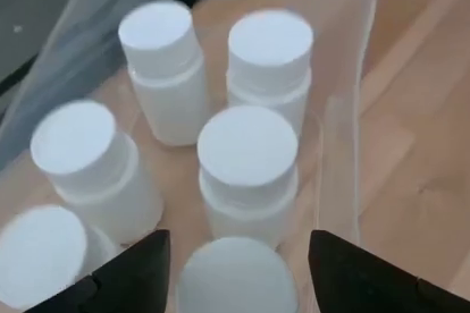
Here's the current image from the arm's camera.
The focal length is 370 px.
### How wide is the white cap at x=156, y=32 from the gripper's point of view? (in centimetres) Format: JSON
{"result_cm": 3.3}

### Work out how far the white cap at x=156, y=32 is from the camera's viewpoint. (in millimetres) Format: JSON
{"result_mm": 163}

